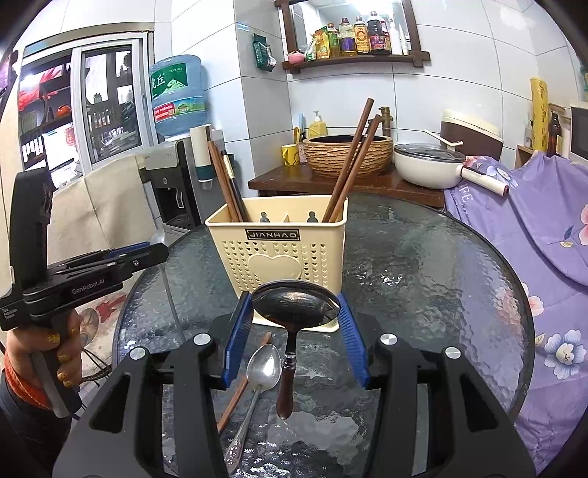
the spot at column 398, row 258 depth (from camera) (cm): 38.9
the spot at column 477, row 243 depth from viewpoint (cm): 38.4
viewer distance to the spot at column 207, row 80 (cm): 86.0
